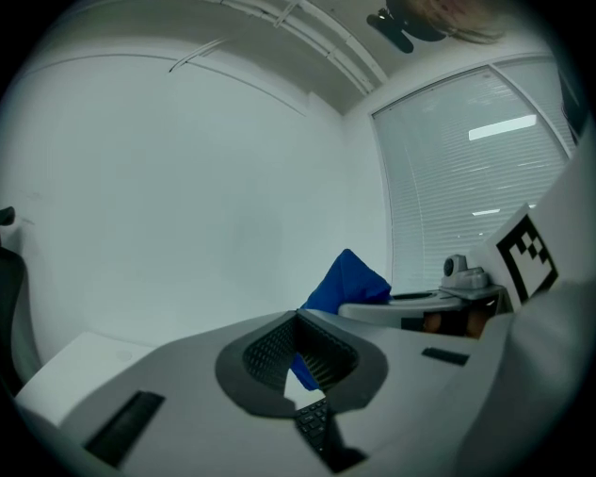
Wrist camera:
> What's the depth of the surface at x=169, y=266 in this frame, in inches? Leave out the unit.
14.4
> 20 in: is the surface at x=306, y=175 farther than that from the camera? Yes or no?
Yes
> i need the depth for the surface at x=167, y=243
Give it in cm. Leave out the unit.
36.8
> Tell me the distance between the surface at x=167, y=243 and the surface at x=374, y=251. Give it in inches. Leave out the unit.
37.5
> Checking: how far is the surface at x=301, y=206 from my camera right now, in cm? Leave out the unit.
72.3
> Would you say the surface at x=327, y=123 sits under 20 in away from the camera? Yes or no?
No
